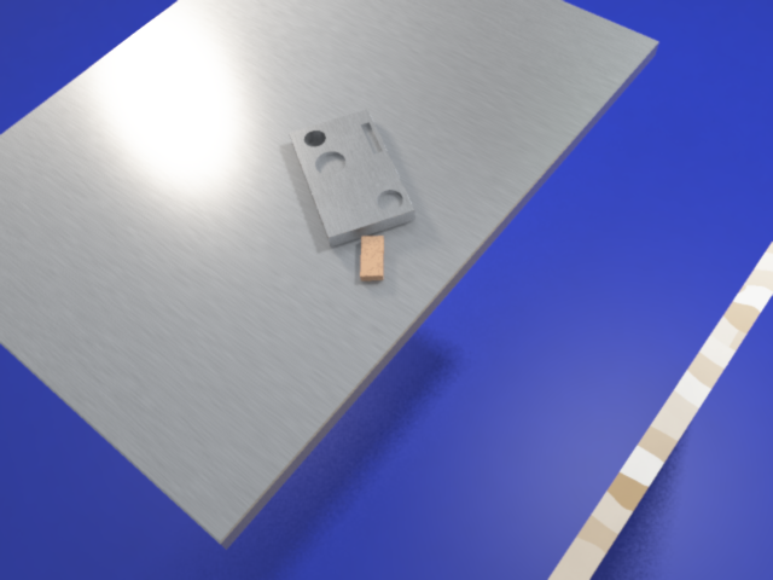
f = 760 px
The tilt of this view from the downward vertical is 32°.
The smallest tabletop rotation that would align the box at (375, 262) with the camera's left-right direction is 89°.
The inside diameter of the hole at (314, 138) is 1.2 inches.
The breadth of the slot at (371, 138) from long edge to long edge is 0.5 inches.
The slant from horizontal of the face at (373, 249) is 0°.
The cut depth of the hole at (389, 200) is 0.3 inches.
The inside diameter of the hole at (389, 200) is 1.4 inches.
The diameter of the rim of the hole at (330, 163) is 1.7 inches.
